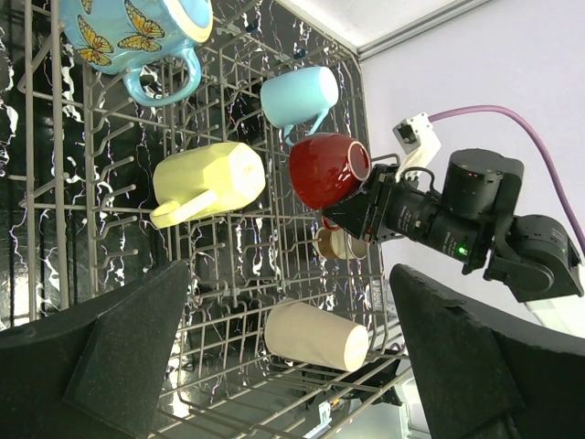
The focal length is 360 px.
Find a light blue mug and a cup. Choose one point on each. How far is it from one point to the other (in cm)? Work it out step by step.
Light blue mug: pixel (302, 95), depth ≈ 53.7 cm
Cup: pixel (216, 178), depth ≈ 36.8 cm
Difference across the image ≈ 17.3 cm
Depth difference = 53.7 − 36.8 = 16.9 cm
Distance = √(difference across the image² + depth difference²) = √(17.3² + 16.9²) = 24.2 cm
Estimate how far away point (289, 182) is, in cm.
66.9
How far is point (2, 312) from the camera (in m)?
0.33
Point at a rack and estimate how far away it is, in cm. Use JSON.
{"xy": [252, 258], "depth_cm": 57.9}
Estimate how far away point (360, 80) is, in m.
0.95
